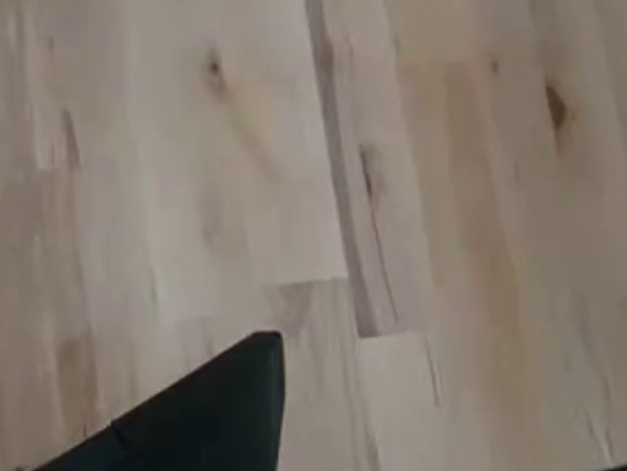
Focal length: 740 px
[INFO] range to pixel 232,329 (cm): 34.9
[INFO] pixel 1,467 distance from lens (cm): 32.0
[INFO] measured depth of pixel 625,12 (cm): 42.9
